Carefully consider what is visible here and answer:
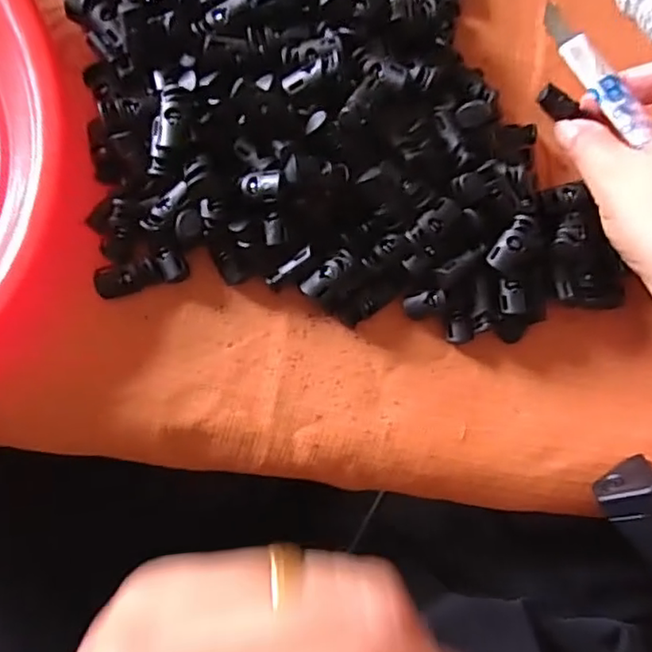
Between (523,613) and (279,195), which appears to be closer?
(279,195)

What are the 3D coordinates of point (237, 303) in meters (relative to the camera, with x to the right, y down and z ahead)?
(-0.041, -0.008, 0.288)

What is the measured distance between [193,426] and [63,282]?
85 mm

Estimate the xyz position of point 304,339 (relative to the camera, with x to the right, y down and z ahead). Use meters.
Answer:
(-0.010, 0.008, 0.288)

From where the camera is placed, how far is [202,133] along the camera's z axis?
0.896ft

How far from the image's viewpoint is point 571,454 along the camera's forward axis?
28.9cm

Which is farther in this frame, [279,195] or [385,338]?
[385,338]

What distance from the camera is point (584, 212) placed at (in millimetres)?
288

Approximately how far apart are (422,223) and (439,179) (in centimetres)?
2.2

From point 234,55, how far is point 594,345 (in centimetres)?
21.7

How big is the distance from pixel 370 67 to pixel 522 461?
0.641ft

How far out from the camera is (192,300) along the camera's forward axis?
0.286 m

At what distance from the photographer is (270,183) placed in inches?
10.52

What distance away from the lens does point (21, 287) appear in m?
0.257

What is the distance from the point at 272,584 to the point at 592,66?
27.2 cm

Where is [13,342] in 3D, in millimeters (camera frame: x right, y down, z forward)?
(-130, 9, 254)

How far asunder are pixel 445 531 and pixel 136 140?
26.6cm

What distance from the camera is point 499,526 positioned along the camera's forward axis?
13.21 inches

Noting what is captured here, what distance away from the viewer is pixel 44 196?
0.265 m

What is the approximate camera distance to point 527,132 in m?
0.304
